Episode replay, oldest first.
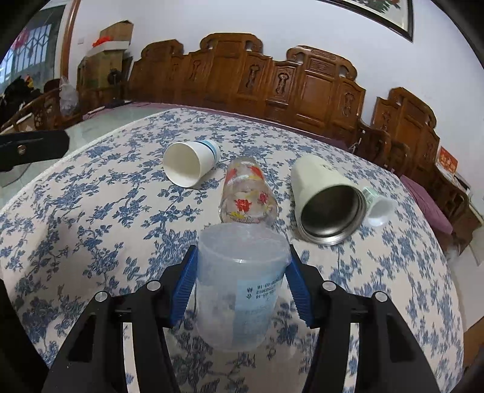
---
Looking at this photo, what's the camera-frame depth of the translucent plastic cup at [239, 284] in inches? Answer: 3.4 in
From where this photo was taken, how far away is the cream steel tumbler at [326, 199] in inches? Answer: 9.3 in
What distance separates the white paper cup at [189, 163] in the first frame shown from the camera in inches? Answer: 10.3 in
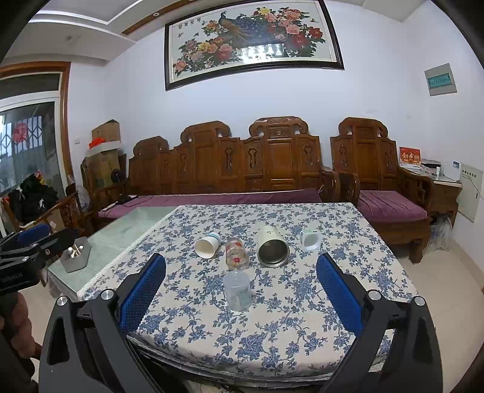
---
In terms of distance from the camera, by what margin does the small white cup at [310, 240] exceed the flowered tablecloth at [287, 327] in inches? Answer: 9.5 in
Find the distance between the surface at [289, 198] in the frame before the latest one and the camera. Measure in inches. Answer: 11.8 in
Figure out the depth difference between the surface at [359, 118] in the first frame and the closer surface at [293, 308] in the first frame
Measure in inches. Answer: 33.5 in
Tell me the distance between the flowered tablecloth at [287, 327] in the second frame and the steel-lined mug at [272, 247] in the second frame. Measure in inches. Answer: 10.0 in
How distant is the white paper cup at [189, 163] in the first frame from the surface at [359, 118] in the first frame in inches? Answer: 50.8 in
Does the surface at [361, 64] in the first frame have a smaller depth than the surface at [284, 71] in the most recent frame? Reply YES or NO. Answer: YES
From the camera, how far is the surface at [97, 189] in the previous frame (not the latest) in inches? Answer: 9.4 in
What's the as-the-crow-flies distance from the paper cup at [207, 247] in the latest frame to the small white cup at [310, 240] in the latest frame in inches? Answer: 12.9 in
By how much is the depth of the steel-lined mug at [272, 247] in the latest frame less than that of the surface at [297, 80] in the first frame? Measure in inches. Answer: 20.4 in
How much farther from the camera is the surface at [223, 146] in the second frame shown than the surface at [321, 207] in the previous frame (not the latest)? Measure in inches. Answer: 56.6 in
